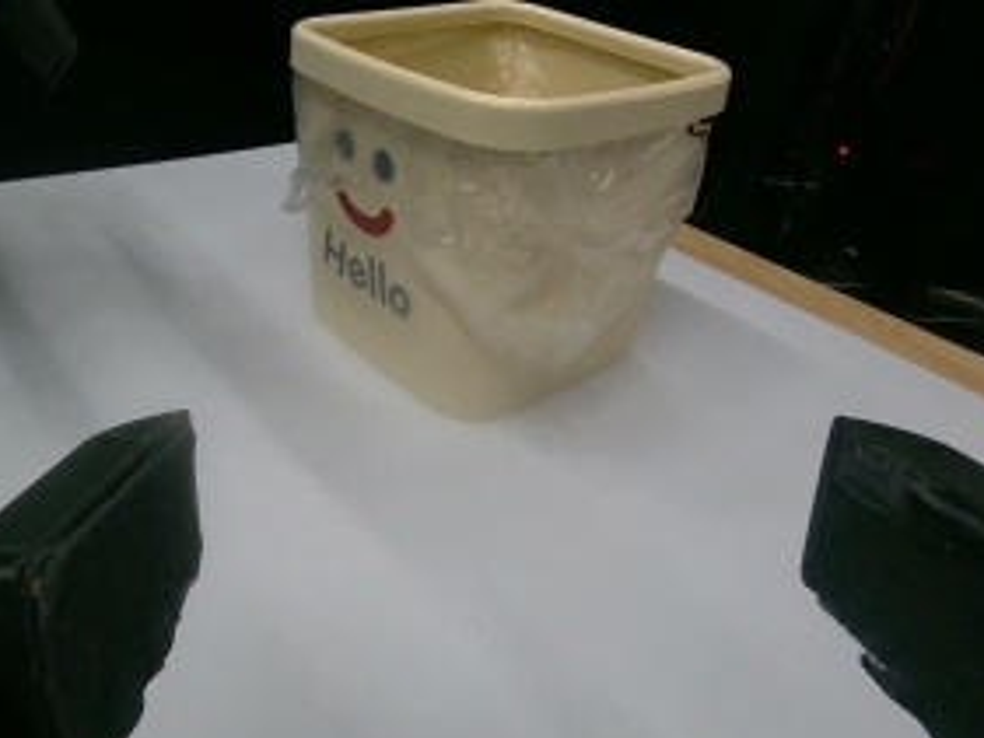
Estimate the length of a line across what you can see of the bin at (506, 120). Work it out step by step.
True size ≈ 18.2 cm
Opposite edges: (309, 209), (688, 209)
Apparent size = 688 - 309 = 379 px
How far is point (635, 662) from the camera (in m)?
0.260
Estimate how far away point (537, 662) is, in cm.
25.6
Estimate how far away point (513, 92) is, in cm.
43.6
